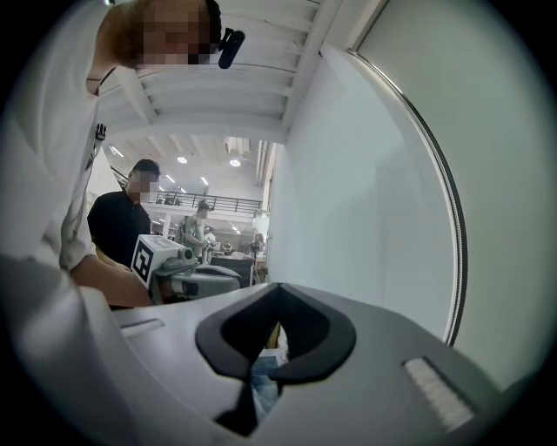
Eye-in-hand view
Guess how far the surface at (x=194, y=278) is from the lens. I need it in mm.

151 mm

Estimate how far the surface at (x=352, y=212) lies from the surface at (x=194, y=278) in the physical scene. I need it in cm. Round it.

41 cm

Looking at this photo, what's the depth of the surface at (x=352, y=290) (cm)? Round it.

32 cm

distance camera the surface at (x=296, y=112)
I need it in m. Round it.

1.18 m

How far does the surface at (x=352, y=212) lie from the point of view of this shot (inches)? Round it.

14 in

